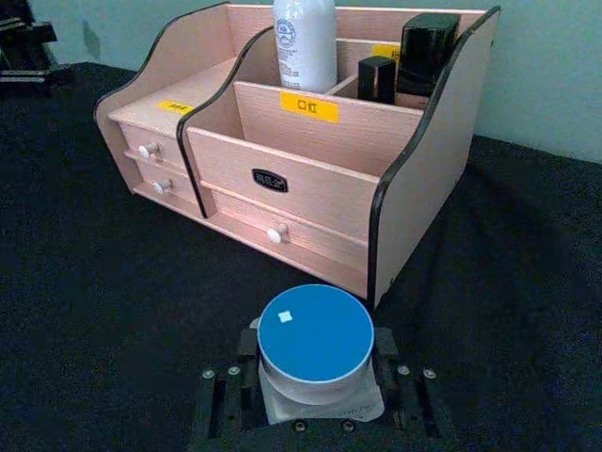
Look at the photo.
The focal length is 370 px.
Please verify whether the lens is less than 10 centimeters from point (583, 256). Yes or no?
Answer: no
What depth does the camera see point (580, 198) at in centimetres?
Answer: 29.9 centimeters
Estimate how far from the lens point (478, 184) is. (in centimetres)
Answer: 32.8 centimeters
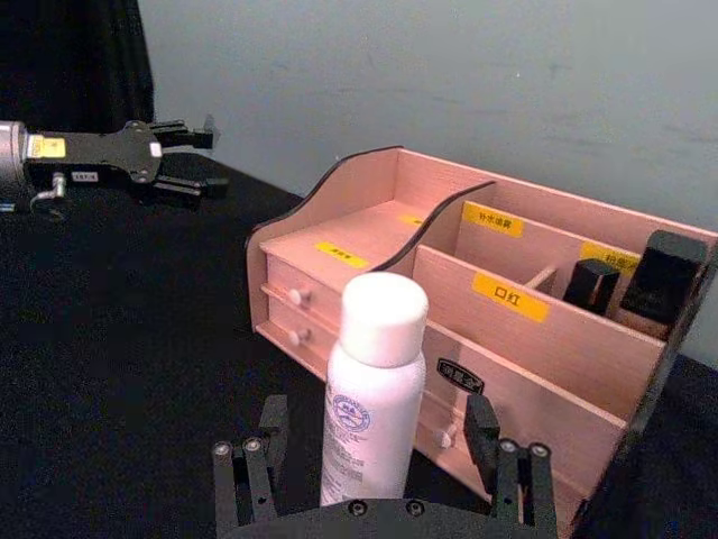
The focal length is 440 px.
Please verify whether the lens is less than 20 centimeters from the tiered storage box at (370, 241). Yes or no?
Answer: no
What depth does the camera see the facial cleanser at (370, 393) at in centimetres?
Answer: 18.0 centimeters
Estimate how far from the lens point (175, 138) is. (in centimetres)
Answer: 42.1 centimeters
